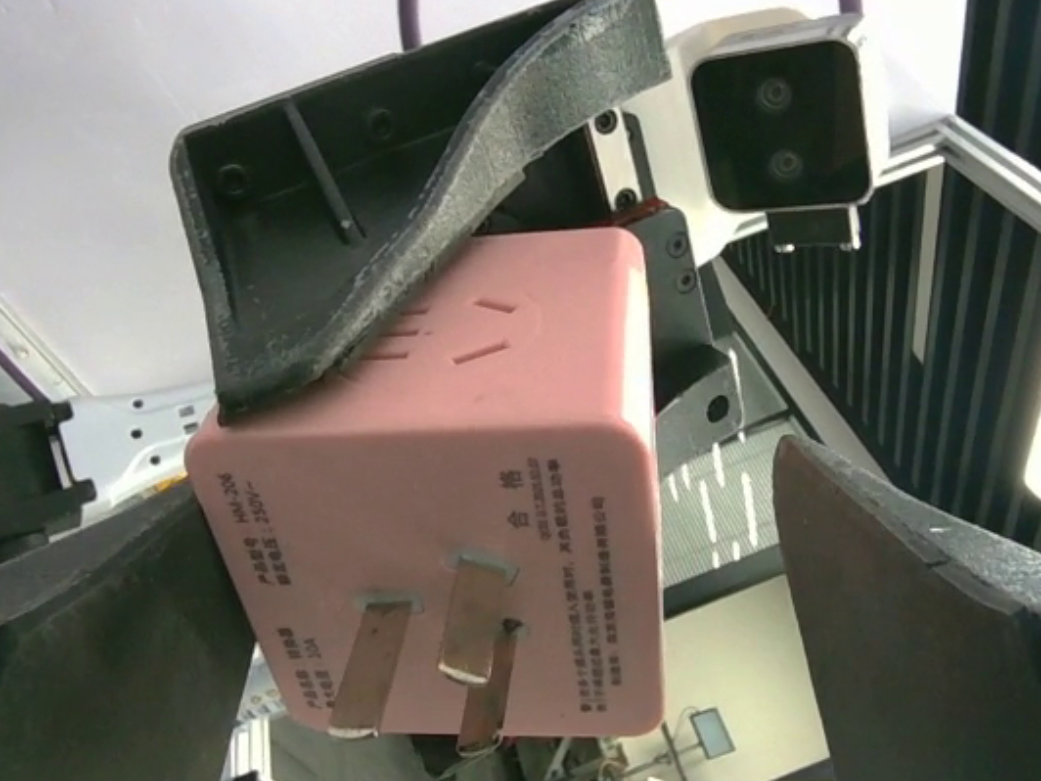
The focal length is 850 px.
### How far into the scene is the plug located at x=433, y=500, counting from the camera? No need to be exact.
Approximately 0.11 meters

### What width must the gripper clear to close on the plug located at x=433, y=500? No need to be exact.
Approximately 0.06 meters

